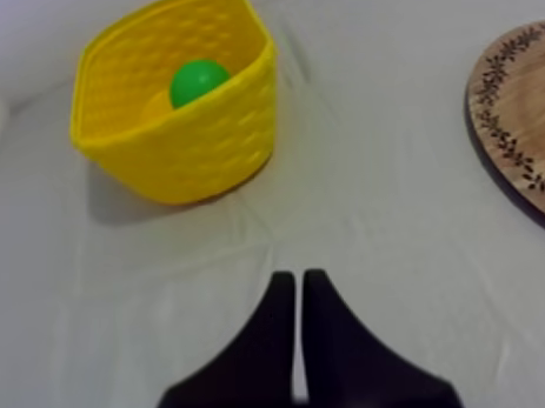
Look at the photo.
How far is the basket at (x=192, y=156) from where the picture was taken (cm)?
37.2 cm
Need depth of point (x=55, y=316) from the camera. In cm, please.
39.7 cm
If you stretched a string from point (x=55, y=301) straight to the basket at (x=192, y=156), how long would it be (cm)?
20.6 cm
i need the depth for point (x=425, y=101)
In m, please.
0.436 m
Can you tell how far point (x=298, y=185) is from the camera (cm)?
41.7 cm
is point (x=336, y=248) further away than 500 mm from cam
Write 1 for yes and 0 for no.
0
